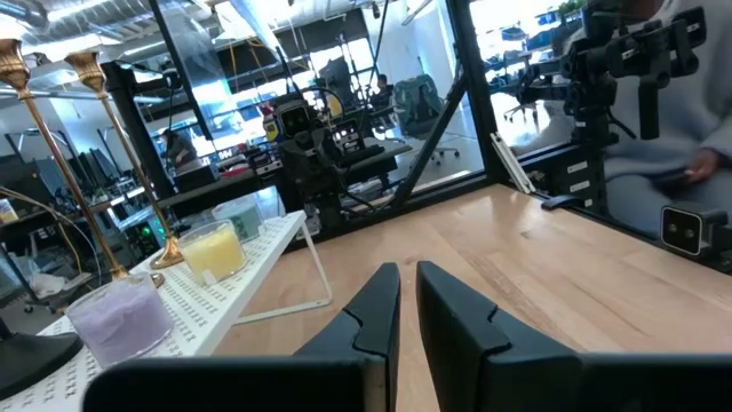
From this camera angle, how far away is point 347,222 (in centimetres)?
77.5

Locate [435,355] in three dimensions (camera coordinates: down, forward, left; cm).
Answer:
(3.4, 8.6, -1.5)

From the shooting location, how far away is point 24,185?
355.8 centimetres

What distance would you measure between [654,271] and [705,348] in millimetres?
111

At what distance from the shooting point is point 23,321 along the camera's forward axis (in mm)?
3506

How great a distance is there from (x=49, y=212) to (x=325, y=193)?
13.560ft

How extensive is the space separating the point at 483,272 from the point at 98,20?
16.319ft

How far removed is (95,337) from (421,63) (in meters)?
5.014

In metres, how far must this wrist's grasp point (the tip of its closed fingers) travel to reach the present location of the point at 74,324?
0.235

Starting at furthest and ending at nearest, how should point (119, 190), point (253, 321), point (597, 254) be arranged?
point (119, 190), point (253, 321), point (597, 254)

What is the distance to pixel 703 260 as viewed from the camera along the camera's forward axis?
1.182 ft

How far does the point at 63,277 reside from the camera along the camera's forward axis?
3.804 meters

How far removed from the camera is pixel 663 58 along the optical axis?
602mm

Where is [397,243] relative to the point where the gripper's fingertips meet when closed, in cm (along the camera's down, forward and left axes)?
(3.9, 53.2, -3.9)

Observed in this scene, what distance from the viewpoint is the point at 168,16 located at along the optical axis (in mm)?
939

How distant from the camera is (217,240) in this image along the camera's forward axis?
33.1cm

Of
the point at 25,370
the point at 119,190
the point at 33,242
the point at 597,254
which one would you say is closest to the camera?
the point at 25,370

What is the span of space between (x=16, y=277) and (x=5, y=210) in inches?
31.51

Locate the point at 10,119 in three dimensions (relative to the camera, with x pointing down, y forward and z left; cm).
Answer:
(-92.9, 378.4, 369.7)

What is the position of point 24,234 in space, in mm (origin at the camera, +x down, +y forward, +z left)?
(235, 3541, 3332)

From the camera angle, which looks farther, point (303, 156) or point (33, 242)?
point (33, 242)

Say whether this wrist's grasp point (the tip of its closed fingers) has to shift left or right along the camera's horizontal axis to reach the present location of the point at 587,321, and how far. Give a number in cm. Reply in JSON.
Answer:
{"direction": "right", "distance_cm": 19.3}

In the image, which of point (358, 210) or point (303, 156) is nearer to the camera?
point (303, 156)

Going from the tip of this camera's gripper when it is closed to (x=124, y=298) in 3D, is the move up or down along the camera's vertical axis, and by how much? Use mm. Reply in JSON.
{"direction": "down", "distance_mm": 39}

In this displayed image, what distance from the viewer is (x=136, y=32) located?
13.680 ft

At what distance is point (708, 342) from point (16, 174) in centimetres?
491.8

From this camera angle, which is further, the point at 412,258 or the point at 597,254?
the point at 412,258
